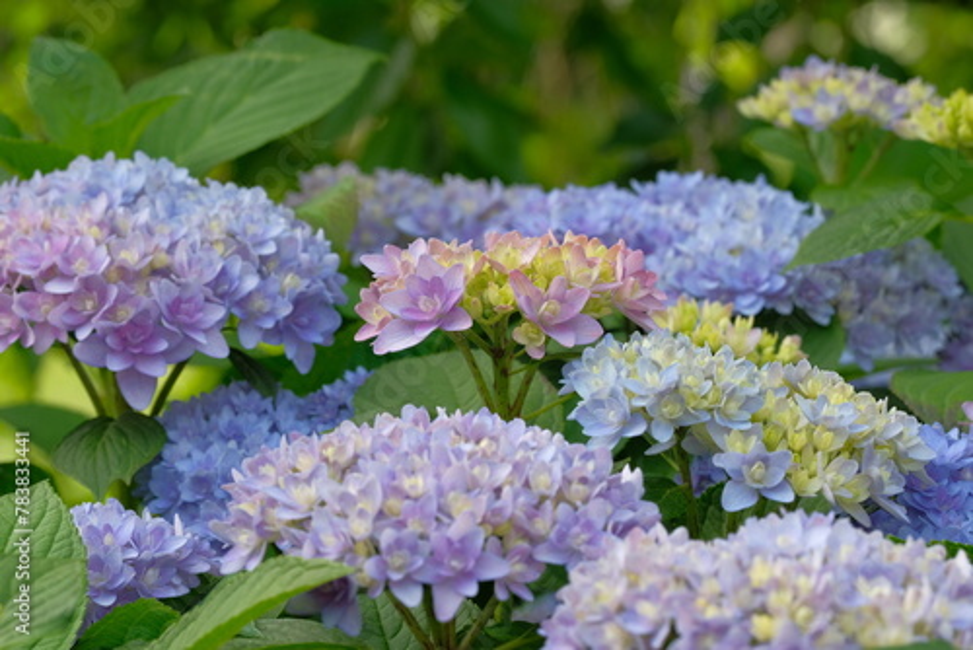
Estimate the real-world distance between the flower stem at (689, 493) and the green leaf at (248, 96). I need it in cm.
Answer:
41.3 cm
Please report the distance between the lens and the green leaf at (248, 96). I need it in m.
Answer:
1.031 m
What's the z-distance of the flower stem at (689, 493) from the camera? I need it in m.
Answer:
0.700 m
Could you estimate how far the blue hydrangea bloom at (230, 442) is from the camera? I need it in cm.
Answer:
77.9 cm
